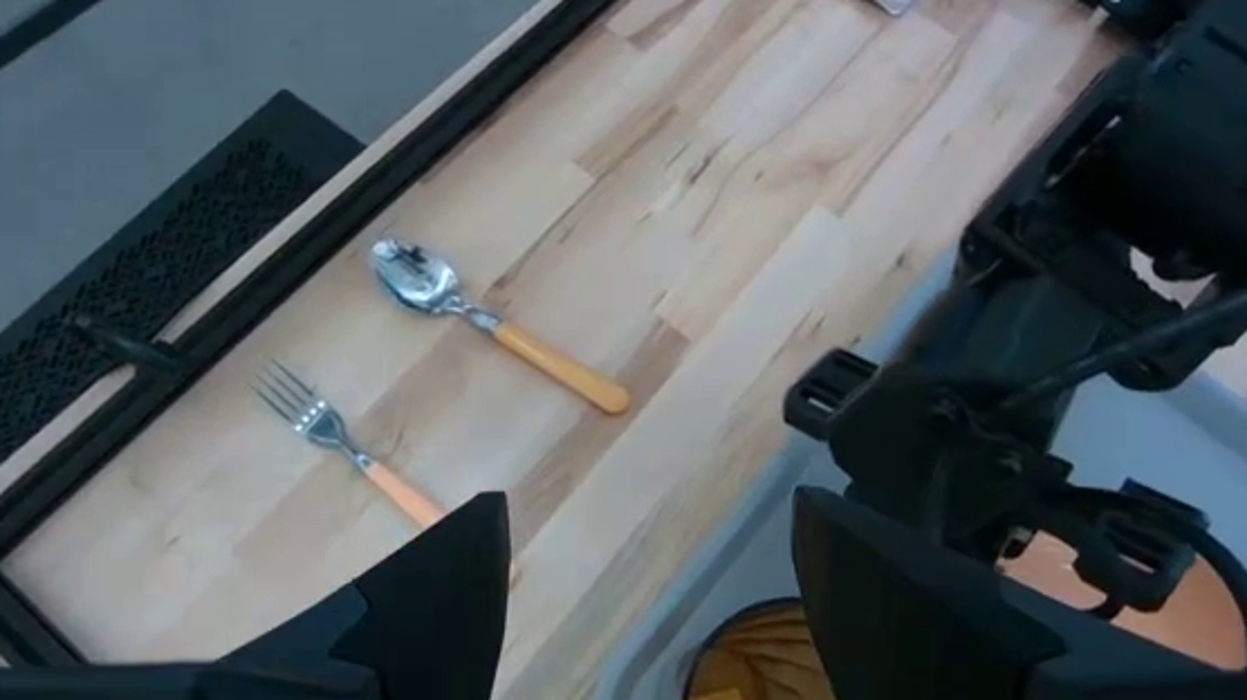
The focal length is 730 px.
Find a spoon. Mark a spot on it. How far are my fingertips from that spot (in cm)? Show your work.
Where the fingertips would meet: pixel (651, 523), depth ≈ 11.0 cm
Spoon: pixel (413, 274), depth ≈ 47.4 cm
Ahead = object depth - fingertip depth = 47.4 - 11.0 = 36.4 cm
Right of the fingertips ≈ -12.1 cm
Down from the fingertips ≈ -9.8 cm
Total distance = √(ahead² + right² + down²) = √(36.4² + (-12.1)² + (-9.8)²) = 39.6 cm
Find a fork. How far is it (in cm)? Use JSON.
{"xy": [285, 391], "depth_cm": 46.0}
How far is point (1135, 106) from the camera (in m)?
0.217
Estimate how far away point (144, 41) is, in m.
1.616
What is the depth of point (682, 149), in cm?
54.2
